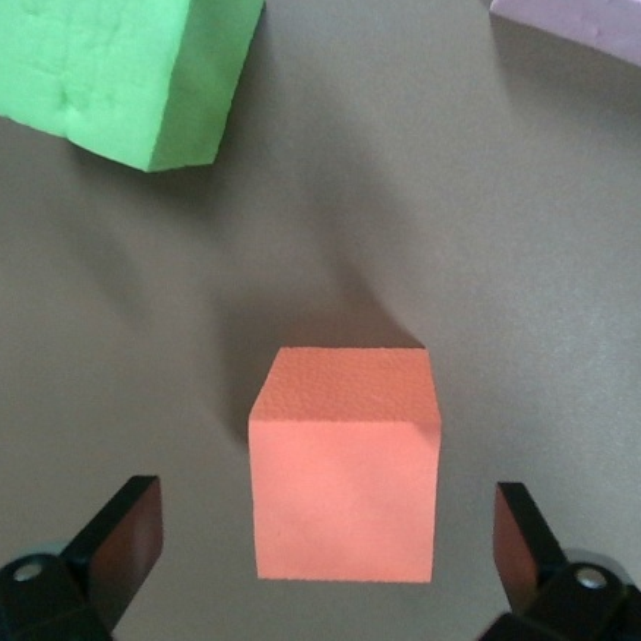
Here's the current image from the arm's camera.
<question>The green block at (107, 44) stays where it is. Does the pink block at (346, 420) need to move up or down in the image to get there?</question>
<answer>up</answer>
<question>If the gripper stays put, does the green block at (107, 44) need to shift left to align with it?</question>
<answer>no</answer>
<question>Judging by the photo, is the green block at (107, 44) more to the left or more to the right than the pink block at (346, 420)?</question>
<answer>left</answer>
